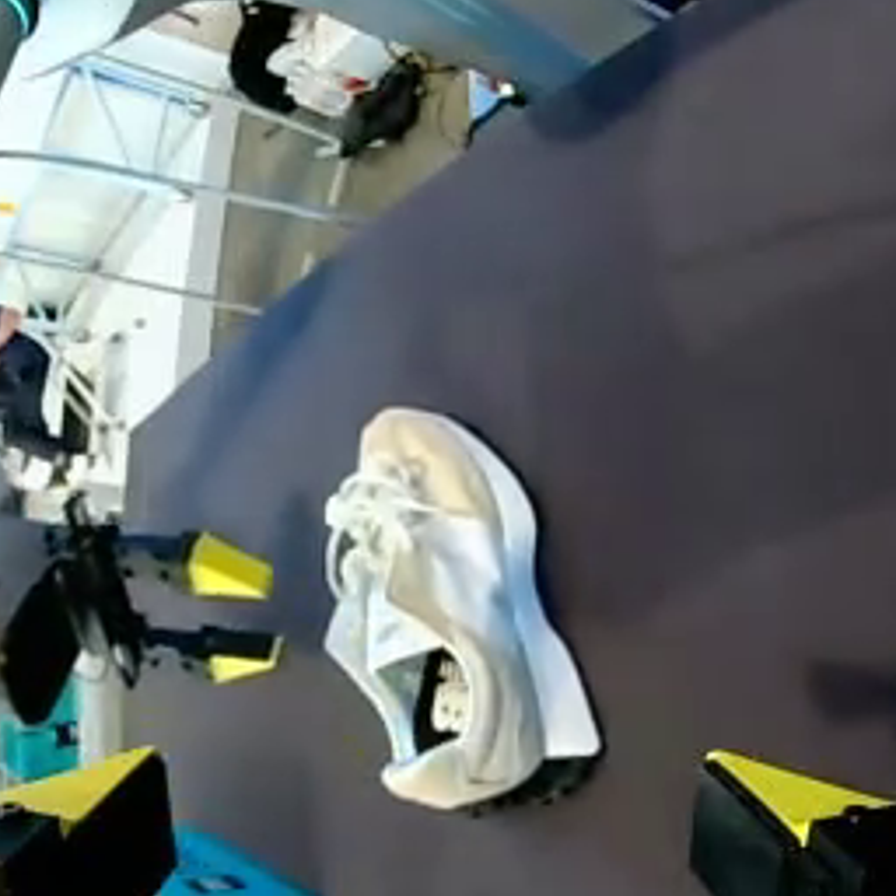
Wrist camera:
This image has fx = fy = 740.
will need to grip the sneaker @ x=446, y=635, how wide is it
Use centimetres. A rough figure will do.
Something like 13 cm.

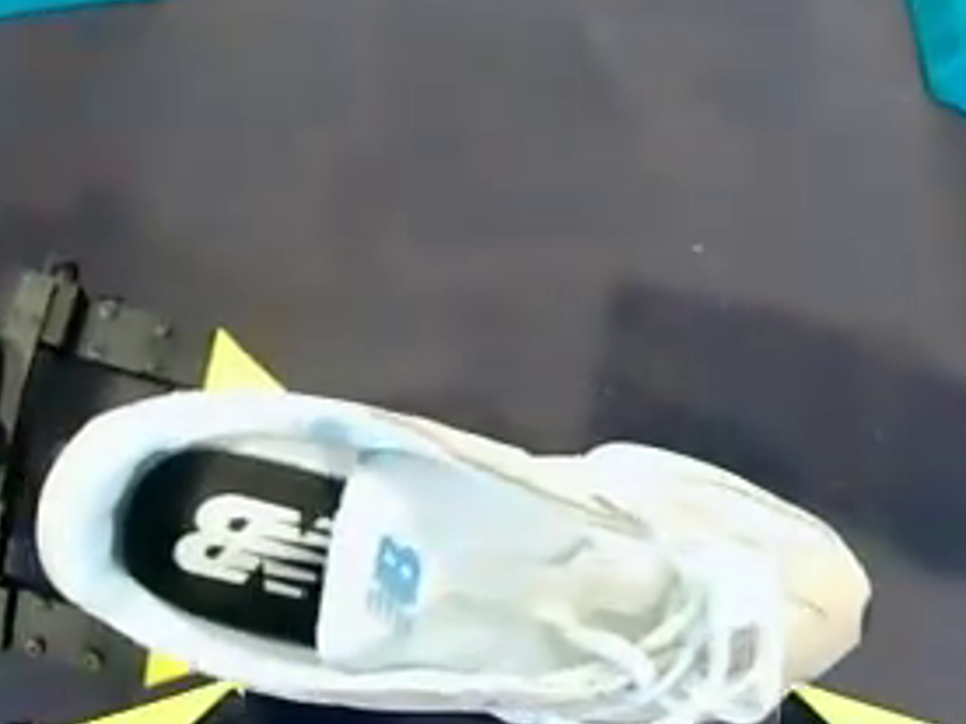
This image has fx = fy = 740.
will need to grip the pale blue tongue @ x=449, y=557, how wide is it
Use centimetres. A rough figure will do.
Something like 5 cm.

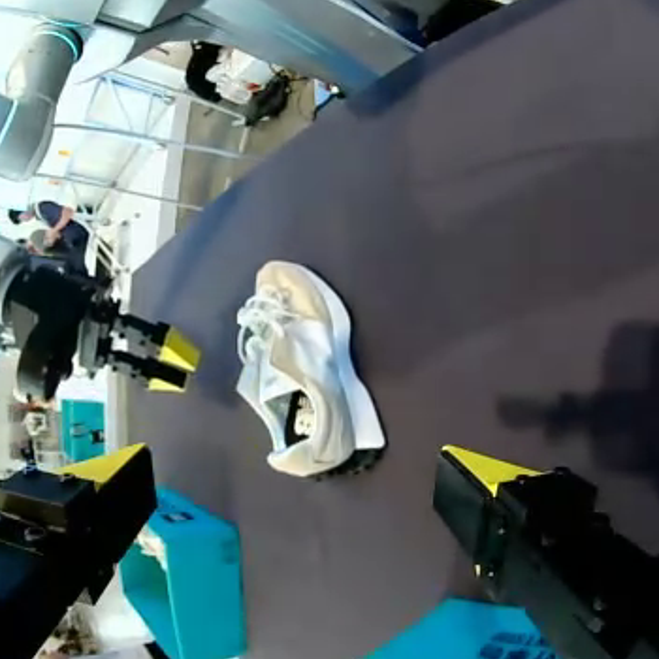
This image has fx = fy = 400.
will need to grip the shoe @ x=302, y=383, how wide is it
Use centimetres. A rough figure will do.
Something like 13 cm.

